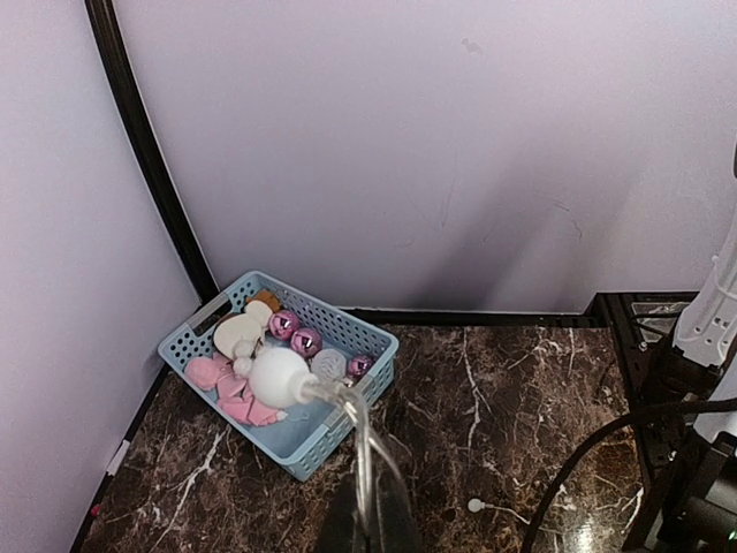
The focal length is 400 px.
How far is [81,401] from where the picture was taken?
1.471 ft

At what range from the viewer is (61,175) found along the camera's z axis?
41.5cm

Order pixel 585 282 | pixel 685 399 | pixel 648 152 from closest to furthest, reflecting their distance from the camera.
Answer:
1. pixel 685 399
2. pixel 648 152
3. pixel 585 282

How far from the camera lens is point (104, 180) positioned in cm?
49.6

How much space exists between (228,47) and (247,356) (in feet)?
1.43

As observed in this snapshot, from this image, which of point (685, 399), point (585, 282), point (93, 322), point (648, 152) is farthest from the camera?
point (585, 282)

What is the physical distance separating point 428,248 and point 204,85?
0.42 m

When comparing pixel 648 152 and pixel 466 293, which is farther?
pixel 466 293

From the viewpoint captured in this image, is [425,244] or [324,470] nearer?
[324,470]

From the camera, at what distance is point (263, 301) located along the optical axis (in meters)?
0.62

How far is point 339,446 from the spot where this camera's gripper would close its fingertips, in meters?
0.41

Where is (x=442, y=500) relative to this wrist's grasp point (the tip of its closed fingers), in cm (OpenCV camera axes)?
(9.3, 19.8, 30.0)

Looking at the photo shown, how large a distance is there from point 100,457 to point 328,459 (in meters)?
0.36

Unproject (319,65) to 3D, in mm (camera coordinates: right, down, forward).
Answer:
(-50, -268, 449)

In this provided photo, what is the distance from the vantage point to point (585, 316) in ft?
2.04

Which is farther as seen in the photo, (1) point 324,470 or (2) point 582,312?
(2) point 582,312

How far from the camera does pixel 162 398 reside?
557mm

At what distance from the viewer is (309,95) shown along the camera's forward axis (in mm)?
479

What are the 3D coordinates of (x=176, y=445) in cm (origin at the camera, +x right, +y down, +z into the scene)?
(-26.0, 23.9, 48.9)

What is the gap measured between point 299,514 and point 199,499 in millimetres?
136

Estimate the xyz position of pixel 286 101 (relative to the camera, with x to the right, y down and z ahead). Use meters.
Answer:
(-0.098, -0.236, 0.491)

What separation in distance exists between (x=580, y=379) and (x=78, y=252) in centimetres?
72.1

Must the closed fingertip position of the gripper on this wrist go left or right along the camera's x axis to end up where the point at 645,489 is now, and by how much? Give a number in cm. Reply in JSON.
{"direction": "right", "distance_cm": 33.8}

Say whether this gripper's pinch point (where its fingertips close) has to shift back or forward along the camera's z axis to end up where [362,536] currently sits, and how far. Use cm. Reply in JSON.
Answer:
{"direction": "back", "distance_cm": 2.4}

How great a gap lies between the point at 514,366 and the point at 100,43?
774 mm

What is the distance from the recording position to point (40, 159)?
0.38 metres

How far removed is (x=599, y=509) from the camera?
33.7 cm
